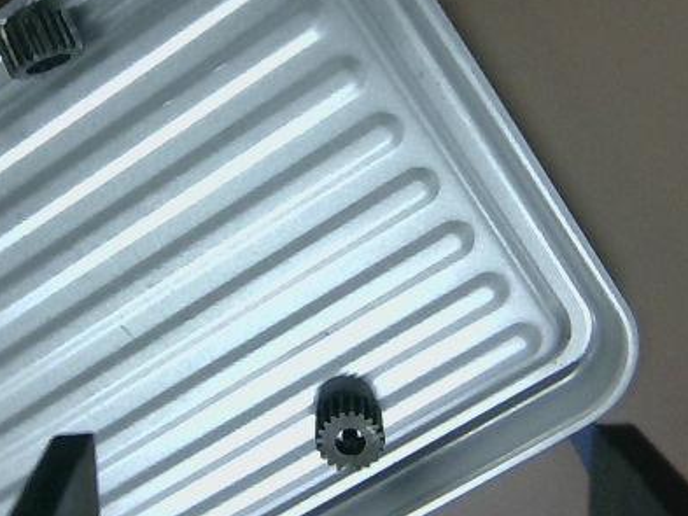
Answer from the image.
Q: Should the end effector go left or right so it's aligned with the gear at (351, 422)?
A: Right
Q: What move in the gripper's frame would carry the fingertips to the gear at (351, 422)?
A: Right: 1.0 centimetres, down: 3.4 centimetres, forward: 8.6 centimetres
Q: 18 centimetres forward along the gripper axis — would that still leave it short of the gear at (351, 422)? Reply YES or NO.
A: NO
